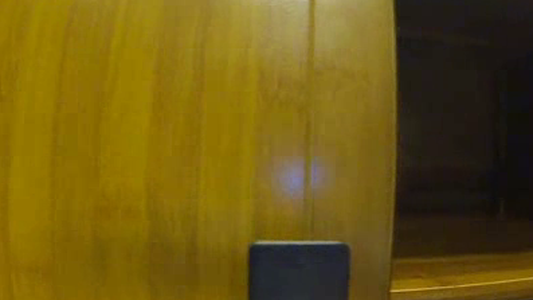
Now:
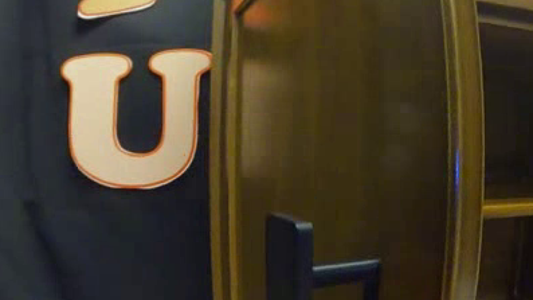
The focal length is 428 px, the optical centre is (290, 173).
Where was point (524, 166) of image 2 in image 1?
[499, 194]
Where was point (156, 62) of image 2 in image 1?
hidden
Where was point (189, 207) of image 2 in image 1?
hidden
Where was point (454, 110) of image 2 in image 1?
moved
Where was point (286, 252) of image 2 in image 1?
moved
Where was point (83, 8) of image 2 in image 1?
out of view
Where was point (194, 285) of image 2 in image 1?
out of view
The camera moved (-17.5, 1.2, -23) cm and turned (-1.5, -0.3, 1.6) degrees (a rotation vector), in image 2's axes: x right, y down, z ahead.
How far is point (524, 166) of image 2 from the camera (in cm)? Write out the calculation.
In image 1: (499, 194)
Lens distortion: too large to triangulate
Estimated depth ≈ 74.6 cm
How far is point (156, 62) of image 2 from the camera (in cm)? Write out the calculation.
In image 1: hidden, so can't triangulate
Estimated depth ≈ 81.2 cm
